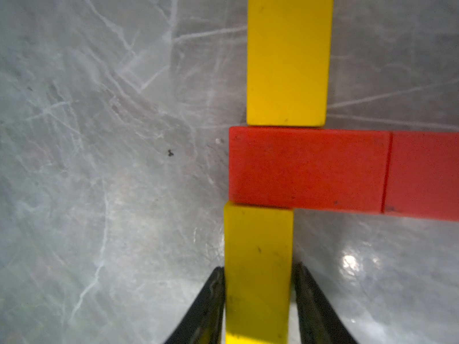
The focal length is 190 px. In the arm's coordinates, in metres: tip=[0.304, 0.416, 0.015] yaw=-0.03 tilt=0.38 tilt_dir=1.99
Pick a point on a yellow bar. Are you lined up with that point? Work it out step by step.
Yellow bar: at (258, 236)
Spot straight below the gripper: (252, 279)
Gap right in the picture ≈ 0.004 m
Gap up in the picture ≈ 0.026 m
Picture right, in the arm's axes = (cos(yaw), sin(yaw)) = (cos(-0.03), sin(-0.03)) = (1.000, -0.030)
Picture up, in the arm's axes = (-sin(yaw), cos(yaw)) = (0.030, 1.000)
Move = gap right * picture right + gap up * picture up = 0.004 * (1.000, -0.030) + 0.026 * (0.030, 1.000) = (0.005, 0.026) m
Target = tip + move = (0.304, 0.416) + (0.005, 0.026) = (0.309, 0.442) m
Distance to move = sqrt(0.005^2 + 0.026^2) = 0.026 m
Lined up (within 0.02 m)? 0.026 >= 0.02, so no
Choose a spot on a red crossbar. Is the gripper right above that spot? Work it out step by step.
Red crossbar: at (307, 167)
Spot straight below the gripper: (252, 279)
Gap right in the picture ≈ 0.022 m
Gap up in the picture ≈ 0.054 m
Picture right, in the arm's axes = (cos(yaw), sin(yaw)) = (cos(-0.03), sin(-0.03)) = (1.000, -0.030)
Picture up, in the arm's axes = (-sin(yaw), cos(yaw)) = (0.030, 1.000)
Move = gap right * picture right + gap up * picture up = 0.022 * (1.000, -0.030) + 0.054 * (0.030, 1.000) = (0.024, 0.053) m
Target = tip + move = (0.304, 0.416) + (0.024, 0.053) = (0.328, 0.469) m
Distance to move = sqrt(0.024^2 + 0.053^2) = 0.058 m
Lined up (within 0.02 m)? 0.058 >= 0.02, so no
